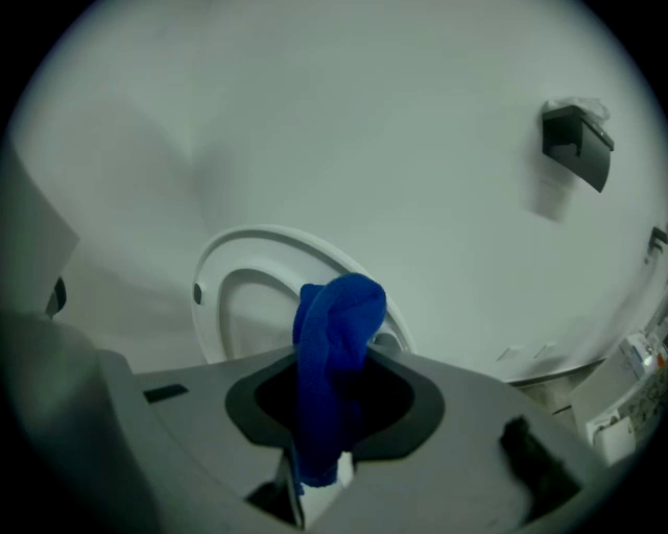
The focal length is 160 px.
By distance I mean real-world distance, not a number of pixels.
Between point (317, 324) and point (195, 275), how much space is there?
0.227m

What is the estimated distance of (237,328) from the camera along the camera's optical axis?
194 mm

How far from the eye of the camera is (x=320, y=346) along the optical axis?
0.075 metres

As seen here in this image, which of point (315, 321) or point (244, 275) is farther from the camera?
point (244, 275)

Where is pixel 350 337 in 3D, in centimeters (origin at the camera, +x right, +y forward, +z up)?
(0.8, 8.0, -3.8)

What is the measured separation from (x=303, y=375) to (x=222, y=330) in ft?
0.689

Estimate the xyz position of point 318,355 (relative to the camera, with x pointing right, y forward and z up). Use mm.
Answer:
(-8, 73, -45)

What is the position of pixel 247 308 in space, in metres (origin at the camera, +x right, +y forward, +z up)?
(-0.107, 0.176, -0.052)

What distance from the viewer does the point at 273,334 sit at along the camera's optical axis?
0.174 metres

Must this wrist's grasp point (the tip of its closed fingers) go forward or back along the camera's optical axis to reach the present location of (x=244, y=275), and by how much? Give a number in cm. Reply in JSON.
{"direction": "forward", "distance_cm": 5.2}

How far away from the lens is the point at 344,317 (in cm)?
8.4

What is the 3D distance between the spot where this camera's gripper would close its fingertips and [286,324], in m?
0.074

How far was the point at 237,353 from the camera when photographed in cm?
20.7

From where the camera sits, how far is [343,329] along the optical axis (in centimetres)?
8.2

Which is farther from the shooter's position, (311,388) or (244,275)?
(244,275)

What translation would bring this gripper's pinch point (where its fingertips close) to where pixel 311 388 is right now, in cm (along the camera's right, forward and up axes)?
(-0.6, -3.7, -1.1)

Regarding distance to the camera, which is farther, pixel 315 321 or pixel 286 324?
pixel 286 324

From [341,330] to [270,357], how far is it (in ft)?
0.133

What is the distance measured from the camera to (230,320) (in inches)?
7.64

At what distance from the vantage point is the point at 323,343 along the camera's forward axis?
0.075 meters

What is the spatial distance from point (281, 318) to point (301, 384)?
101 millimetres

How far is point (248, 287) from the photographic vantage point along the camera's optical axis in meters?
0.163

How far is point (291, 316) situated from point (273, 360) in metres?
0.088
